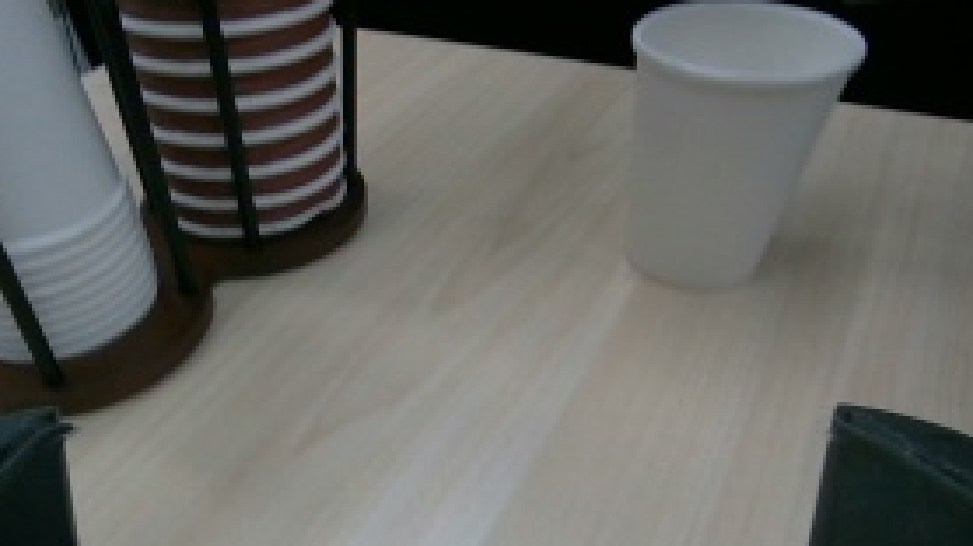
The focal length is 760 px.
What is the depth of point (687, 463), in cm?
24.1
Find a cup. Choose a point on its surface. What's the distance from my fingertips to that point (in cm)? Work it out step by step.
Where the fingertips would meet: pixel (446, 425), depth ≈ 11.4 cm
Cup: pixel (729, 155), depth ≈ 26.5 cm
Ahead = object depth - fingertip depth = 26.5 - 11.4 = 15.1 cm
Right of the fingertips ≈ 11.2 cm
Down from the fingertips ≈ -8.5 cm
Straight-line distance = sqrt(ahead^2 + right^2 + down^2) = sqrt(15.1^2 + 11.2^2 + (-8.5)^2) = 20.6 cm
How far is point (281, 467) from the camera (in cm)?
24.9
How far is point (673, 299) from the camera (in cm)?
30.5
